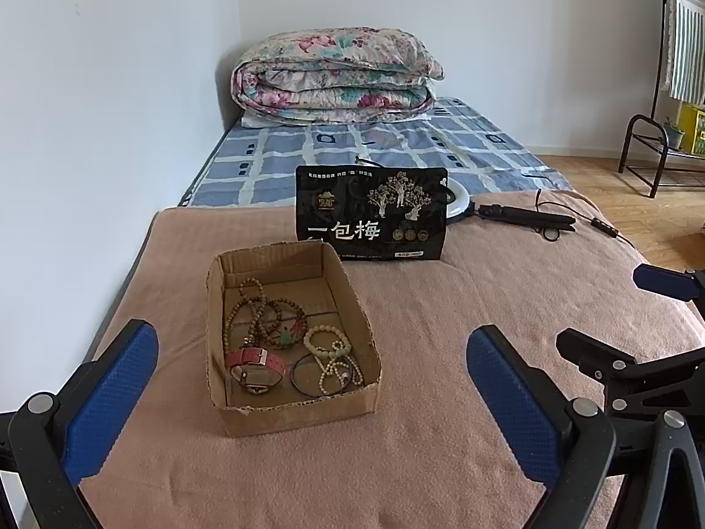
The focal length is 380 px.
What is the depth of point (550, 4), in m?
1.411
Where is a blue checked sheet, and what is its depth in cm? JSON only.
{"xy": [367, 151], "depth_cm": 104.9}
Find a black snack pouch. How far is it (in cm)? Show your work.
Location: (371, 212)
Edge pixels: (296, 210), (445, 214)
Size in pixels = √((445 - 296)² + (214 - 210)²) = 149 px
Physical size ≈ 23.4 cm
Depth = focal length × physical size / size in pixels = 380 × 23.4 / 149 = 59.7 cm
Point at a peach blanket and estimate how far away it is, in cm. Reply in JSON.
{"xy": [367, 473], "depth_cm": 30.1}
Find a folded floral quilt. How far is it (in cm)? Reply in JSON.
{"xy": [338, 74], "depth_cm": 121.4}
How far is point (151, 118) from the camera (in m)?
0.693
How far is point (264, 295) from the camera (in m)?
0.532
